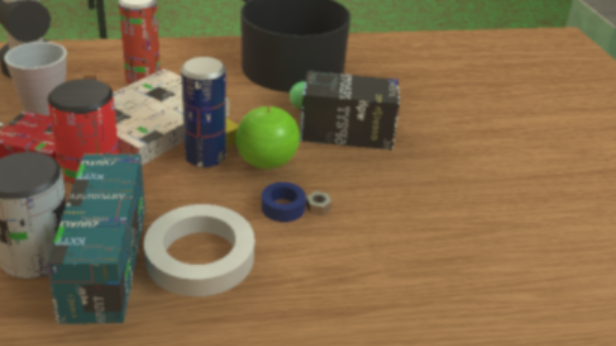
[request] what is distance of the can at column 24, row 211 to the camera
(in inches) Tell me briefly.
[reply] Around 25.8 inches.
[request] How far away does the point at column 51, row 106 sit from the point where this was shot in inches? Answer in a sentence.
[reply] It's about 30.5 inches away.
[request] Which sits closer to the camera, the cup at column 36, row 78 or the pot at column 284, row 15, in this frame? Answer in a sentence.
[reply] The cup is in front.
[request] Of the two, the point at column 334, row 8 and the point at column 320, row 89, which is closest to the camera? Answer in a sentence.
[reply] The point at column 320, row 89 is closer.
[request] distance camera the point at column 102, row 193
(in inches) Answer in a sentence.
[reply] I'd say 27.7 inches.
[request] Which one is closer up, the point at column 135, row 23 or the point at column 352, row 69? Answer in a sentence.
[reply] The point at column 135, row 23 is the nearer one.
